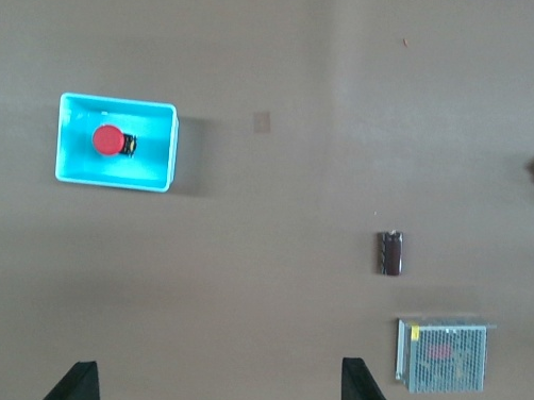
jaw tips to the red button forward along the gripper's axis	14.2 inches.
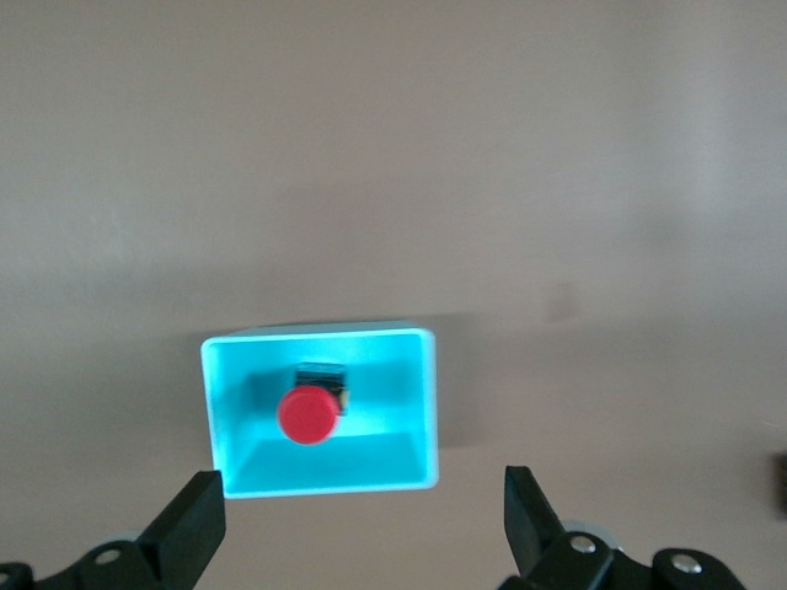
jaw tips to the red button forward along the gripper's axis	5.8 inches.
